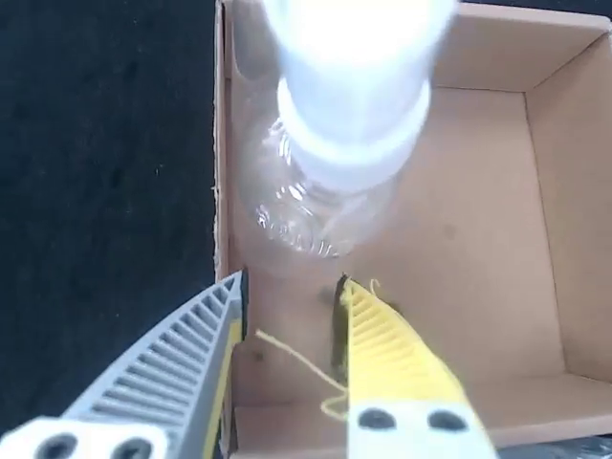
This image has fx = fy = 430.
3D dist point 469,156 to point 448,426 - 6 in
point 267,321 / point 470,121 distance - 5 in
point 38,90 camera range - 7 in
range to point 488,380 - 7 in
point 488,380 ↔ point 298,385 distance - 3 in
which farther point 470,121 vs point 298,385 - point 470,121
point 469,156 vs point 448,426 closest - point 448,426
